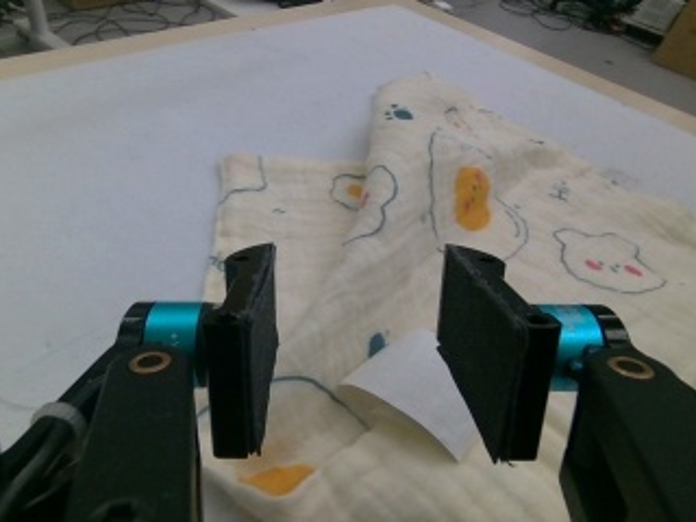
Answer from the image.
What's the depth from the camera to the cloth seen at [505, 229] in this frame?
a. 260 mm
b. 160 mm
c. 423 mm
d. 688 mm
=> a
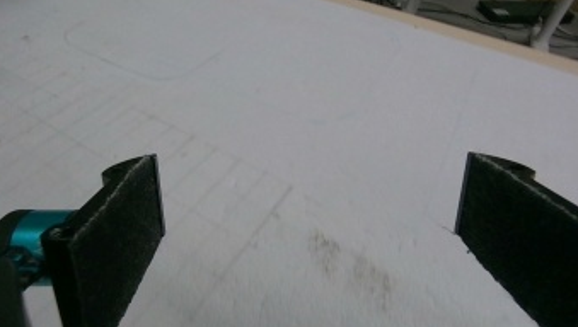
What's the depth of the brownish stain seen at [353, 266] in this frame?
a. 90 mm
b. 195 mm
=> b
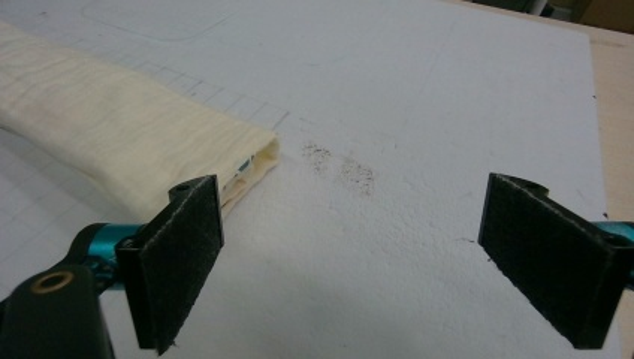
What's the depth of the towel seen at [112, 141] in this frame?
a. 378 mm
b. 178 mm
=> b
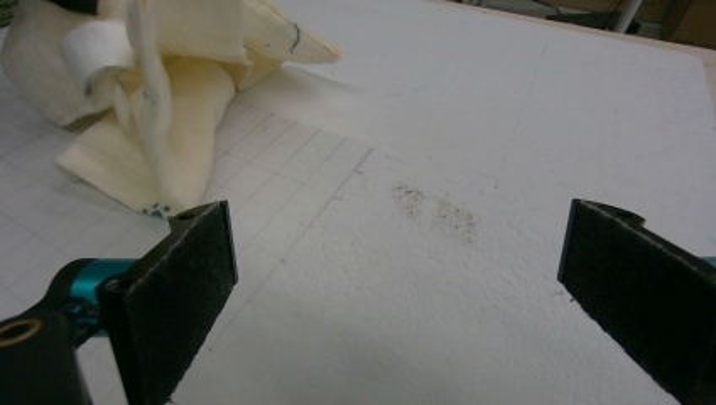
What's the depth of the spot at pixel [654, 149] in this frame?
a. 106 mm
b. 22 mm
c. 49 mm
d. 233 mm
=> d
